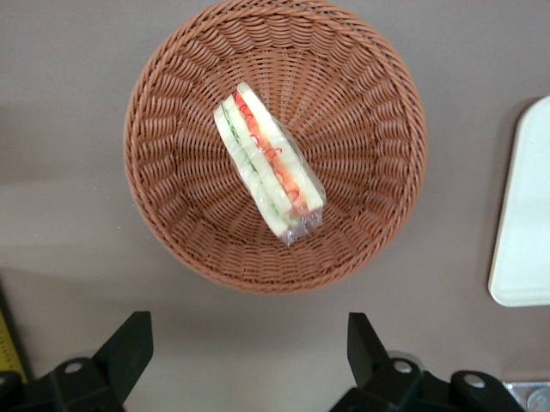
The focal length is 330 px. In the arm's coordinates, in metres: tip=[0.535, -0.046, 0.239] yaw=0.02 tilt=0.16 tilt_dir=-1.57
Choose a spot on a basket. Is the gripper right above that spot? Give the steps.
Basket: pixel (321, 69)
Spot straight below the gripper: (266, 189)
Error right in the image ≈ 0.059 m
Error up in the image ≈ 0.129 m
Image right, in the arm's axes = (cos(yaw), sin(yaw)) = (cos(0.02), sin(0.02)) = (1.000, 0.020)
Image up, in the arm's axes = (-sin(yaw), cos(yaw)) = (-0.020, 1.000)
Move = error right · image right + error up · image up = 0.059 · (1.000, 0.020) + 0.129 · (-0.020, 1.000) = (0.056, 0.130) m
New position = tip + move = (0.535, -0.046) + (0.056, 0.130) = (0.591, 0.084) m
Distance to move = √(0.056² + 0.130²) = 0.142 m
Lined up (within 0.02 m)? 0.142 ≥ 0.02, so no
